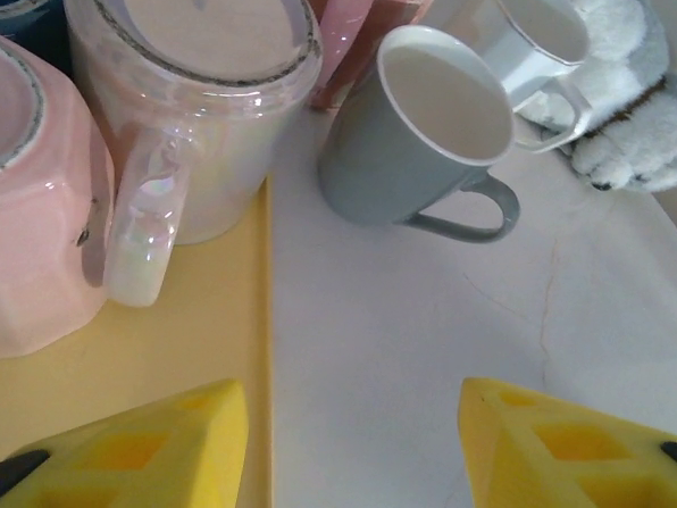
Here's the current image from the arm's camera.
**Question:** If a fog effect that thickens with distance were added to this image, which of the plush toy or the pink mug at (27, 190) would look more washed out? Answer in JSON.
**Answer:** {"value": "the plush toy"}

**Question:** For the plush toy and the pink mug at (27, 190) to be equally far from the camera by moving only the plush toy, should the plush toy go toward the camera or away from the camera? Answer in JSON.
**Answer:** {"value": "toward the camera"}

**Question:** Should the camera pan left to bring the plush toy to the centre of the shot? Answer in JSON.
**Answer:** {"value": "no"}

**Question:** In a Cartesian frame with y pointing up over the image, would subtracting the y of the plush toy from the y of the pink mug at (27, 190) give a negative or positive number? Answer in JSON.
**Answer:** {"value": "negative"}

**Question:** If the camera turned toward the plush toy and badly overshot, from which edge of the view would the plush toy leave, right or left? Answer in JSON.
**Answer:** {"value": "left"}

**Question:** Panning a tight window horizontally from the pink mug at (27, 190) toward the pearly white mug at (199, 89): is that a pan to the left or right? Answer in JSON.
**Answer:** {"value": "right"}

